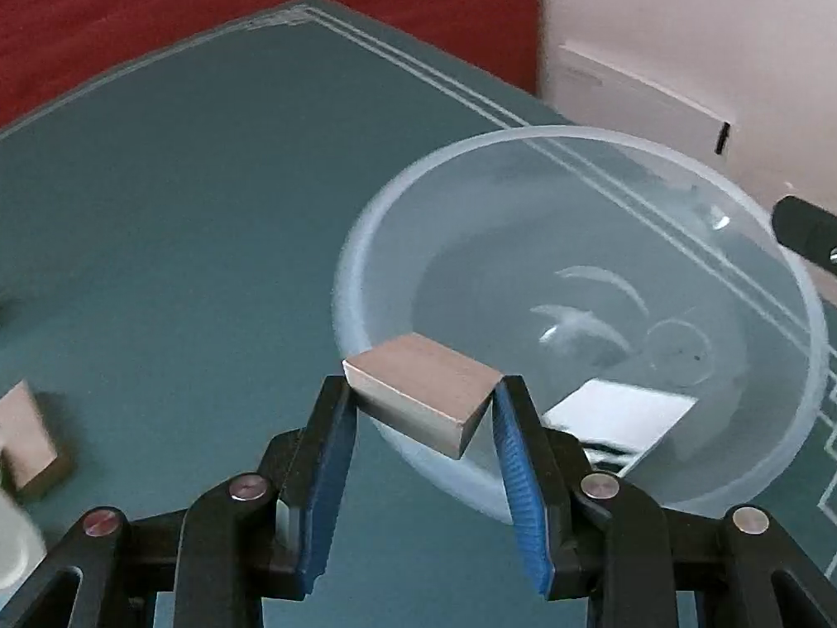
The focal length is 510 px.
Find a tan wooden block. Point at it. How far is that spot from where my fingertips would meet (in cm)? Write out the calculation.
Where the fingertips would meet: at (419, 376), depth: about 13.1 cm
Tan wooden block: at (414, 383), depth: about 10.8 cm
Ahead = object depth - fingertip depth = 10.8 - 13.1 = -2.3 cm
Right of the fingertips: about -0.1 cm
Down from the fingertips: about -0.4 cm
Total distance = sqrt(ahead^2 + right^2 + down^2) = sqrt((-2.3)^2 + (-0.1)^2 + (-0.4)^2) = 2.3 cm
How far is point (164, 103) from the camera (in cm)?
39.3
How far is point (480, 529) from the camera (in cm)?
15.2
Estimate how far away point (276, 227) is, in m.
0.267
